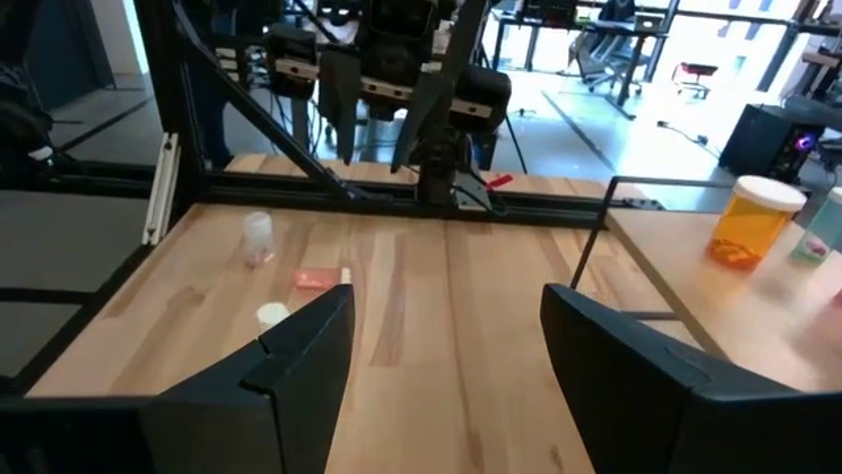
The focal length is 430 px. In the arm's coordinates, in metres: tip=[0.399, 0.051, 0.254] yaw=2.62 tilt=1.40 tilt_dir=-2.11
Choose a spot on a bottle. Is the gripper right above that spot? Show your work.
Bottle: at (822, 232)
Going straight down, the gripper lands: below the image
Gap right in the image ≈ 0.337 m
Gap up in the image ≈ 0.220 m
Image right, in the arm's axes = (cos(yaw), sin(yaw)) = (cos(2.62), sin(2.62)) = (-0.867, 0.498)
Image up, in the arm's axes = (-sin(yaw), cos(yaw)) = (-0.498, -0.867)
Move = gap right × image right + gap up × image up = 0.337 × (-0.867, 0.498) + 0.220 × (-0.498, -0.867) = (-0.402, -0.023) m
Target = tip + move = (0.399, 0.051) + (-0.402, -0.023) = (-0.003, 0.028) m
Distance to move = √((-0.402)² + (-0.023)²) = 0.403 m
Lined up (within 0.02 m)? 0.403 ≥ 0.02, so no
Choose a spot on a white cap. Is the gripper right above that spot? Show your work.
White cap: at (761, 190)
Going straight down, the gripper lands: below the image
Gap right in the image ≈ 0.253 m
Gap up in the image ≈ 0.206 m
Image right, in the arm's axes = (cos(yaw), sin(yaw)) = (cos(2.62), sin(2.62)) = (-0.867, 0.498)
Image up, in the arm's axes = (-sin(yaw), cos(yaw)) = (-0.498, -0.867)
Move = gap right × image right + gap up × image up = 0.253 × (-0.867, 0.498) + 0.206 × (-0.498, -0.867) = (-0.322, -0.053) m
Target = tip + move = (0.399, 0.051) + (-0.322, -0.053) = (0.077, -0.002) m
Distance to move = √((-0.322)² + (-0.053)²) = 0.326 m
Lined up (within 0.02 m)? 0.326 ≥ 0.02, so no
